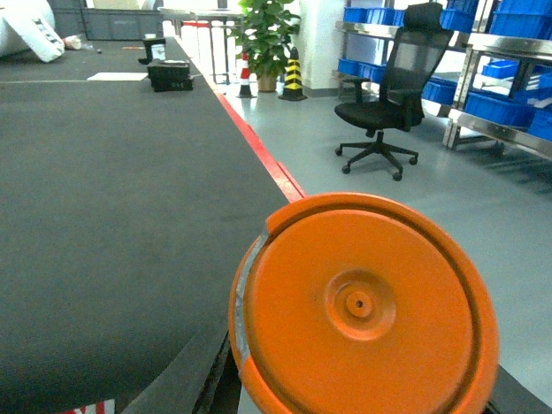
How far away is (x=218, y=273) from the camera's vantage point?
440 mm

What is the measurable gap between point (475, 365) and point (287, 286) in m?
0.036

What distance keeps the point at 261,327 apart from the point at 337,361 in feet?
0.050

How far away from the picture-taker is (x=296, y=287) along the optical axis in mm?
68

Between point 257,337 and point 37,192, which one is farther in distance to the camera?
point 37,192

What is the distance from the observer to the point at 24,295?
0.399 m

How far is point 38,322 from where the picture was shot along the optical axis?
1.207ft

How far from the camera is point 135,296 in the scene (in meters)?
0.403

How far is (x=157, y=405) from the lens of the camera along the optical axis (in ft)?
0.197

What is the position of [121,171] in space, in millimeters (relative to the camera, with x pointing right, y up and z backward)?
(-301, 70, -701)

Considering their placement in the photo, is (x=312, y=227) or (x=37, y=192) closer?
(x=312, y=227)

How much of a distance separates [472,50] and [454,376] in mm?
3207

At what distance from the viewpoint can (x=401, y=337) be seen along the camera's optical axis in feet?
0.210

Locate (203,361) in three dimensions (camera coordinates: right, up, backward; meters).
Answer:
(-0.014, -0.029, -0.067)

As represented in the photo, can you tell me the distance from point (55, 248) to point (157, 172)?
26.0 cm

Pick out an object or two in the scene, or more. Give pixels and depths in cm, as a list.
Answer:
- round orange cap (361, 303): 6.6 cm

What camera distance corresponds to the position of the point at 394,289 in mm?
65

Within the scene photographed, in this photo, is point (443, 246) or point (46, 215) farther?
point (46, 215)
